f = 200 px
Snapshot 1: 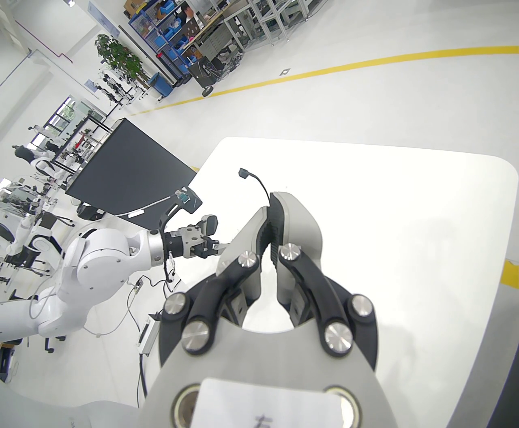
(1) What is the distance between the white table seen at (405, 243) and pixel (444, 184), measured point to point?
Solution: Straight line: 0.151 m.
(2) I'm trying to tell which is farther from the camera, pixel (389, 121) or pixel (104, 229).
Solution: Pixel (389, 121) is further.
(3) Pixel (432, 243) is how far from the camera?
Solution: It's 0.339 m away.
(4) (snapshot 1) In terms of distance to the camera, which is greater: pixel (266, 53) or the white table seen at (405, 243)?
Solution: Pixel (266, 53) is the more distant one.
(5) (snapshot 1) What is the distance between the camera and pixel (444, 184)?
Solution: Pixel (444, 184) sits about 0.375 m away.
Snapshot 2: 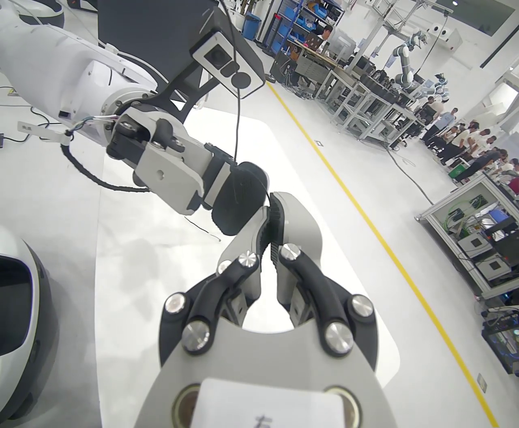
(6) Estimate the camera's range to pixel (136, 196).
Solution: Roughly 0.424 m from the viewpoint.
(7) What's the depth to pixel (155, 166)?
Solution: 0.144 m from the camera.
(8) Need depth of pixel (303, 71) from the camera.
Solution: About 4.414 m.
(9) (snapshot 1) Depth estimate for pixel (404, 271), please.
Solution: 0.342 m from the camera.
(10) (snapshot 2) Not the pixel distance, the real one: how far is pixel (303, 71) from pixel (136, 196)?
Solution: Around 5.166 m.
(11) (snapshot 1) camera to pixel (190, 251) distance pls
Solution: About 0.409 m from the camera.
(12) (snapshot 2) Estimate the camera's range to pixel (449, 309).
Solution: I'd estimate 1.832 m.
